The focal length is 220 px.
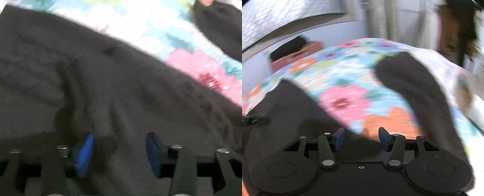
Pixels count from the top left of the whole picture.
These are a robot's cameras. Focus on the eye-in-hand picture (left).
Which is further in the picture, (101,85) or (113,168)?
(101,85)

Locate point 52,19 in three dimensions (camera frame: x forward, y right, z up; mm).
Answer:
(273, -94, 107)

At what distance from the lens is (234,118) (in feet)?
0.85

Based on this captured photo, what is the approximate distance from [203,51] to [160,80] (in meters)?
0.20

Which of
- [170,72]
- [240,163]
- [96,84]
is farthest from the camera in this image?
[170,72]

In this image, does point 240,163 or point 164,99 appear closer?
point 240,163

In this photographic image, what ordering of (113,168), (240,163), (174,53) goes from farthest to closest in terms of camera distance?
1. (174,53)
2. (113,168)
3. (240,163)

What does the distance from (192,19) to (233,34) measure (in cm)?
10.7

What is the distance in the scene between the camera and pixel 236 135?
0.24 metres

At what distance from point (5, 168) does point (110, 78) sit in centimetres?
16.2

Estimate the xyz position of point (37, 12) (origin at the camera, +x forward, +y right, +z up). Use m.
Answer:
(0.275, -0.119, 0.123)

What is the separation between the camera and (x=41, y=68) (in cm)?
22.9

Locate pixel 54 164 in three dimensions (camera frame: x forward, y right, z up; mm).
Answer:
(83, -27, -28)

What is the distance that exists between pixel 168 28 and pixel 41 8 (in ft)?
0.78

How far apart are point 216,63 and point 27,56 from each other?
1.055 feet

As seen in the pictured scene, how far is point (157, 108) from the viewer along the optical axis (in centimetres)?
22.6

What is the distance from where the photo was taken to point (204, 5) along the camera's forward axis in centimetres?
50.8

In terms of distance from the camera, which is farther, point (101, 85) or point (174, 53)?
point (174, 53)

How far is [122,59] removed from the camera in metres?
0.25

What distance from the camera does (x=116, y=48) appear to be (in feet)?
0.85

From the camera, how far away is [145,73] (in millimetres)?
244

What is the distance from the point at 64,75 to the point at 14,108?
67 mm

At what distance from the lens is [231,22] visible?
44.1 cm
